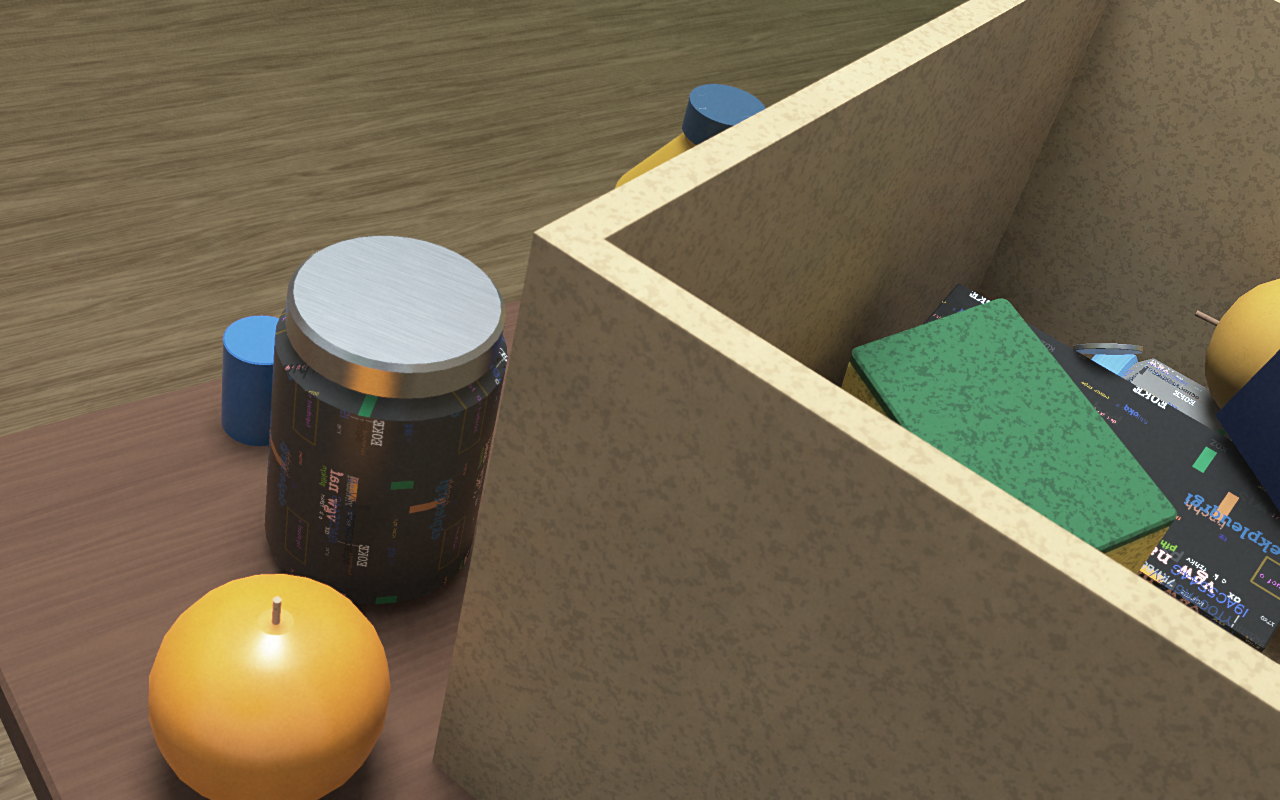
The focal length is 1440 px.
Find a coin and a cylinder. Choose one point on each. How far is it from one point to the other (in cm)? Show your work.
Coin: at (1108, 349), depth ≈ 53.1 cm
Cylinder: at (248, 379), depth ≈ 55.7 cm
Offset in the image plane ≈ 32.4 cm
Depth offset = 55.7 − 53.1 = 2.6 cm
Straight-line distance = √(offset in the image plane² + depth offset²) = √(32.4² + 2.6²) = 32.5 cm
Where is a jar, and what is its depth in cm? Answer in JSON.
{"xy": [382, 416], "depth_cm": 46.5}
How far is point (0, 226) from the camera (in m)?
1.818
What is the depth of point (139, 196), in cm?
192.3
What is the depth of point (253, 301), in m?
1.810
